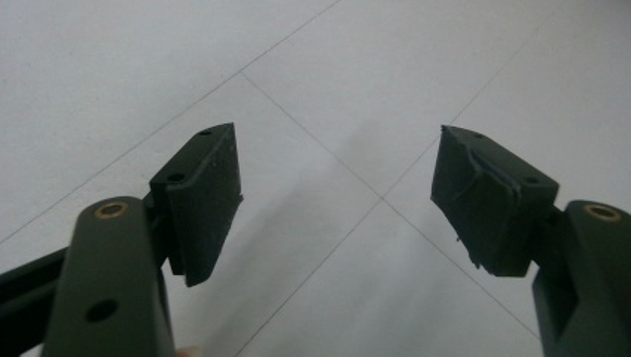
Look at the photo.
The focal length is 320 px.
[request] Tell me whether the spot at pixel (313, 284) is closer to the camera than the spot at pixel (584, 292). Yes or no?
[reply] no
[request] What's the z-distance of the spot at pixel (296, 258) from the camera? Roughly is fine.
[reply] 13 cm
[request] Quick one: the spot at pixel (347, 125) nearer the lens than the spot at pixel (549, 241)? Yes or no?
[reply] no
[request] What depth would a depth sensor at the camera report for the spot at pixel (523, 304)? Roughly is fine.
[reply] 12 cm
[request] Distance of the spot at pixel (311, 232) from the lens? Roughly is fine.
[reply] 13 cm
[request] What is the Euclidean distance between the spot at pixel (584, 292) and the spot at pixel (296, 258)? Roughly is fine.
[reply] 9 cm
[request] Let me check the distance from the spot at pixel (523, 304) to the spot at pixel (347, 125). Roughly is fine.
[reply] 10 cm
